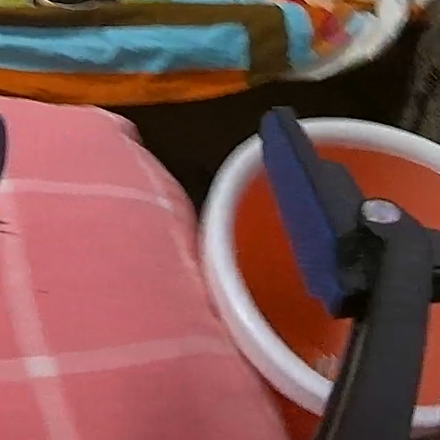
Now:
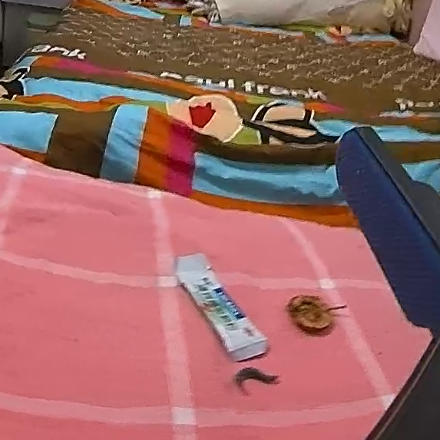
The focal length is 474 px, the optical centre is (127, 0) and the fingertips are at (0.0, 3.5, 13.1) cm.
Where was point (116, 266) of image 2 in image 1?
out of view
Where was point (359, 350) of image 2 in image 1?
[13, 285]
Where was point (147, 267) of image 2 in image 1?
out of view
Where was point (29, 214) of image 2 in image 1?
out of view
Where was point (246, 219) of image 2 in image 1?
out of view
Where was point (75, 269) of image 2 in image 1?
out of view
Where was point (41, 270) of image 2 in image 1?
out of view
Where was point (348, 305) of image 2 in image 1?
[17, 217]
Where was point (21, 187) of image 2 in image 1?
out of view
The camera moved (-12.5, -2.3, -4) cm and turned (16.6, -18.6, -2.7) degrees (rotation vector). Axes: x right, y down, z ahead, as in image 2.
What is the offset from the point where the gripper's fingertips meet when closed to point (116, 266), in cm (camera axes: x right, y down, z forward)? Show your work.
Match in image 1: out of view, so can't triangulate
Estimated depth ≈ 24.4 cm
Right of the camera ≈ -0.7 cm
Down from the camera ≈ 15.5 cm
Offset = (right, down, depth) − fingertips = (-0.7, 15.5, 24.4) − (0.0, 3.5, 13.1) = (-0.7, 12.0, 11.3) cm
If I closed now, would that point be between the fingertips? no
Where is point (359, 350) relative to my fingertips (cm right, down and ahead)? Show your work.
Match in image 1: (13, 285)
Lens distortion: too large to triangulate
Estimated depth ≈ 17.4 cm
Right of the camera ≈ 12.2 cm
Down from the camera ≈ 18.4 cm
Offset = (right, down, depth) − fingertips = (12.2, 18.4, 17.4) − (0.0, 3.5, 13.1) = (12.2, 14.9, 4.3) cm
If I closed now, would that point be between the fingertips? no
